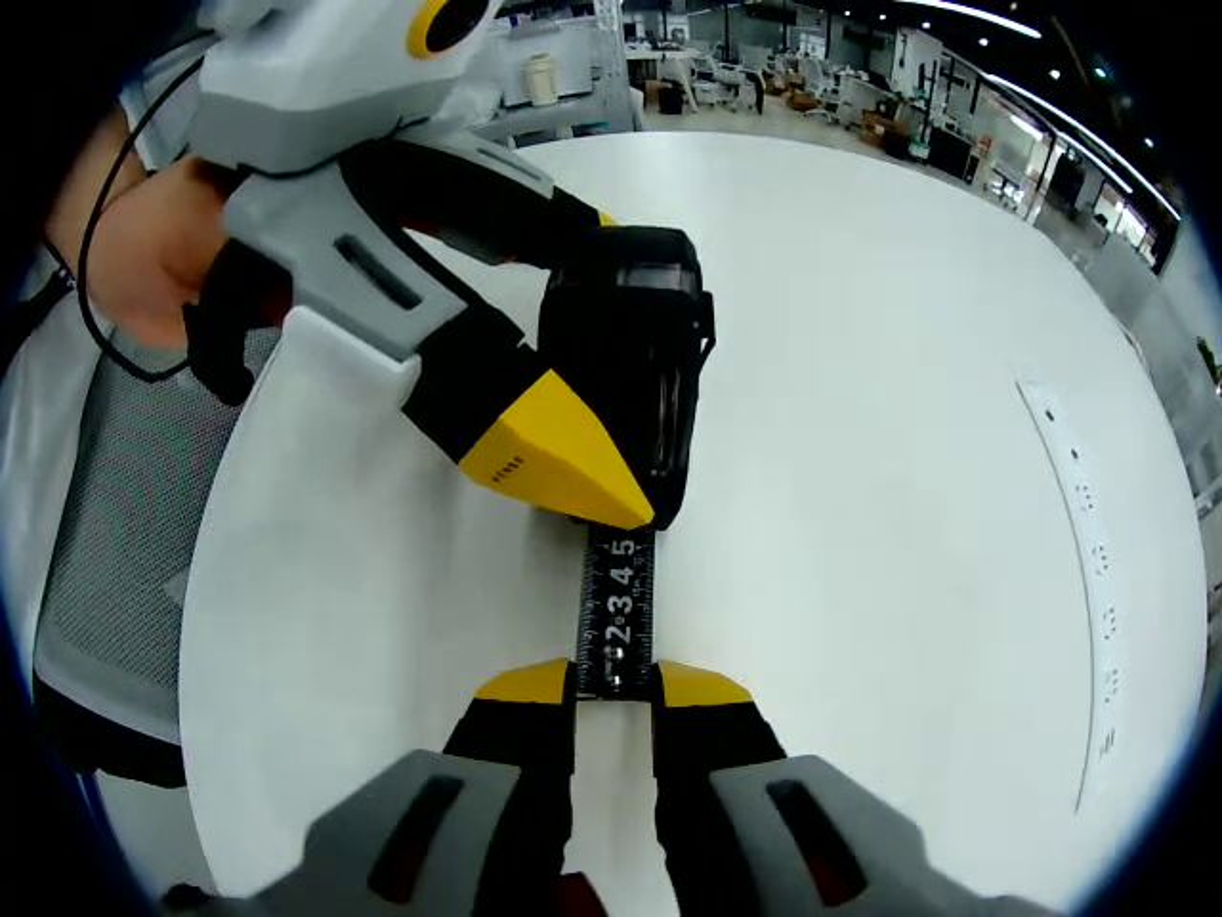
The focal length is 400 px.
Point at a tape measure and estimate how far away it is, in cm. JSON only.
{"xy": [617, 577], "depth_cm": 12.3}
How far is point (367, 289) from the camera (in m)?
0.063
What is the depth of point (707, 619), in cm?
13.3
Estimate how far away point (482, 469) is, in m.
0.087
